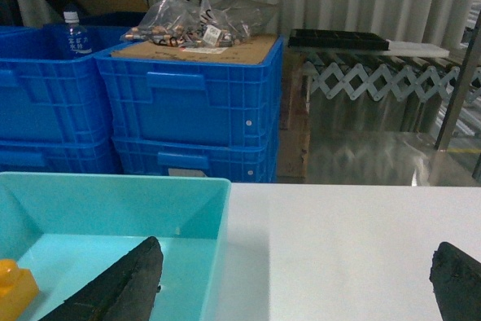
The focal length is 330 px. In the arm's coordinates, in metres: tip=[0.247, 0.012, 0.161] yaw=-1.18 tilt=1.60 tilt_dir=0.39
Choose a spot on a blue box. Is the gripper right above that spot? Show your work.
Blue box: at (183, 214)
Spot straight below the gripper: below the image
Offset right in the image ≈ -0.121 m
Offset up in the image ≈ 0.291 m
Image right, in the arm's axes = (cos(yaw), sin(yaw)) = (cos(-1.18), sin(-1.18)) = (0.381, -0.925)
Image up, in the arm's axes = (-sin(yaw), cos(yaw)) = (0.925, 0.381)
Move = offset right × image right + offset up × image up = -0.121 × (0.381, -0.925) + 0.291 × (0.925, 0.381) = (0.223, 0.223) m
New position = tip + move = (0.247, 0.012) + (0.223, 0.223) = (0.470, 0.235) m
Length of the move = √(0.223² + 0.223²) = 0.315 m
Lined up (within 0.02 m)? 0.315 ≥ 0.02, so no
